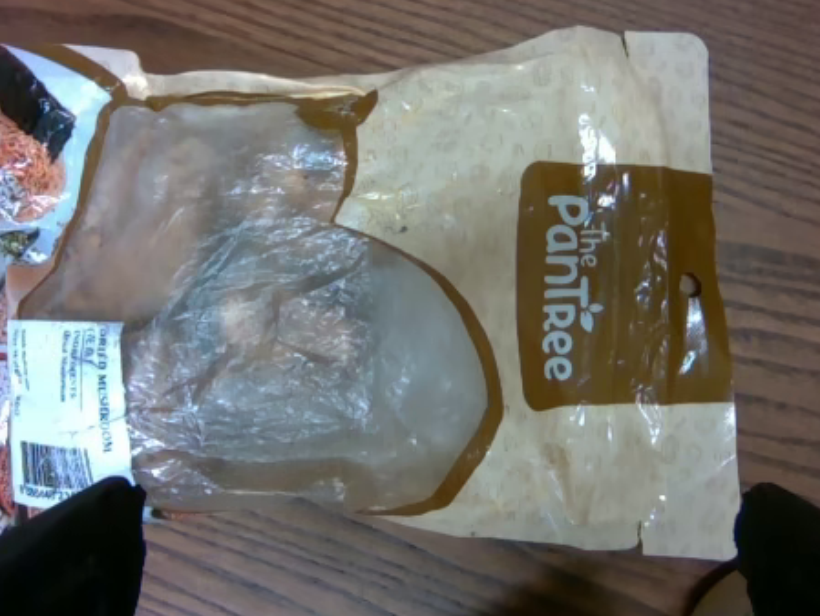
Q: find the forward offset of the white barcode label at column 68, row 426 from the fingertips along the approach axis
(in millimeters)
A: 50
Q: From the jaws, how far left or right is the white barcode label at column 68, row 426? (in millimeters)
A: left by 99
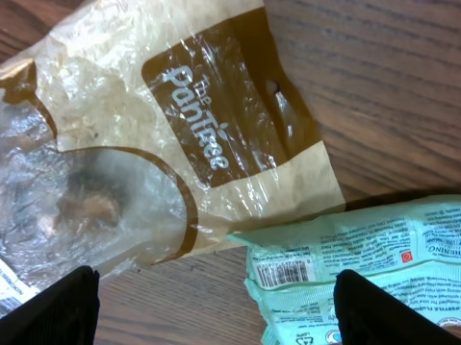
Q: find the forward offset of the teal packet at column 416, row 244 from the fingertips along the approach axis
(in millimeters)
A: 44
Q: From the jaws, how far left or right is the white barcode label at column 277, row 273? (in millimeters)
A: right by 26
